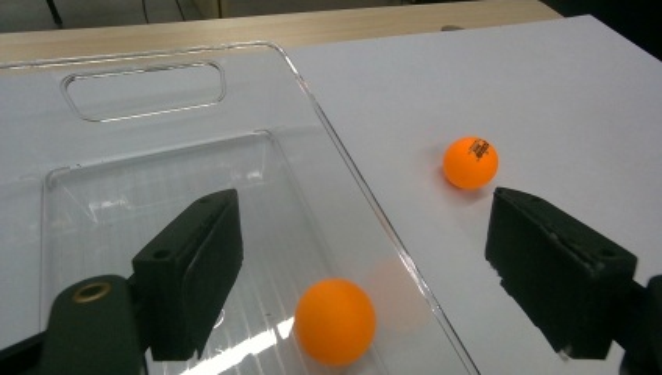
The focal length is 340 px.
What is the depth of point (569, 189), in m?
0.29
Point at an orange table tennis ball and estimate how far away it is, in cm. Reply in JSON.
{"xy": [334, 316], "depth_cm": 15.9}
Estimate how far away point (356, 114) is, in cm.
30.2
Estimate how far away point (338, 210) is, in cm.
23.8
